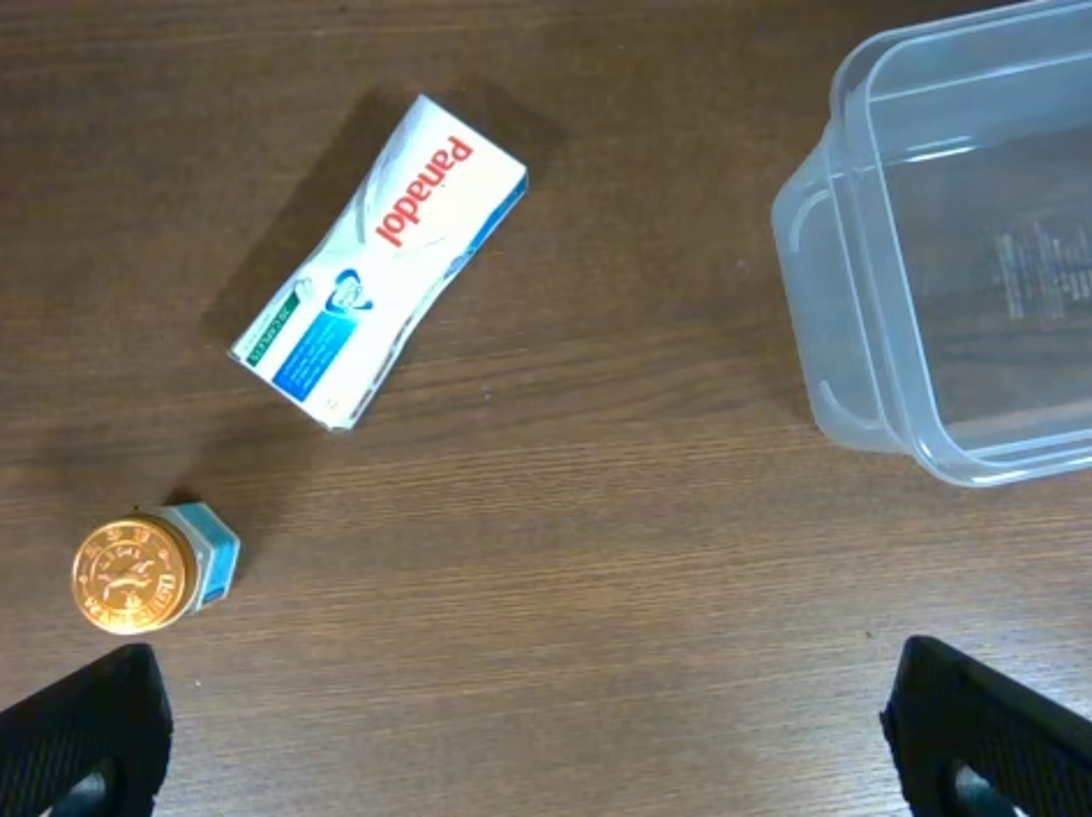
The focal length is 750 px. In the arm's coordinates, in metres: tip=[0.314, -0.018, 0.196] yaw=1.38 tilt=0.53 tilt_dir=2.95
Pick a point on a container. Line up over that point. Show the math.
Container: at (1023, 206)
Where the gripper would land: (531, 540)
Offset right in the image ≈ 0.204 m
Offset up in the image ≈ 0.141 m
Image right, in the arm's axes = (cos(yaw), sin(yaw)) = (cos(1.38), sin(1.38)) = (0.190, 0.982)
Image up, in the arm's axes = (-sin(yaw), cos(yaw)) = (-0.982, 0.190)
Move = offset right · image right + offset up · image up = 0.204 · (0.190, 0.982) + 0.141 · (-0.982, 0.190) = (-0.100, 0.227) m
Target = tip + move = (0.314, -0.018) + (-0.100, 0.227) = (0.214, 0.209) m
Length of the move = √((-0.100)² + 0.227²) = 0.248 m
Lined up already (within 0.02 m)? 0.248 ≥ 0.02, so no
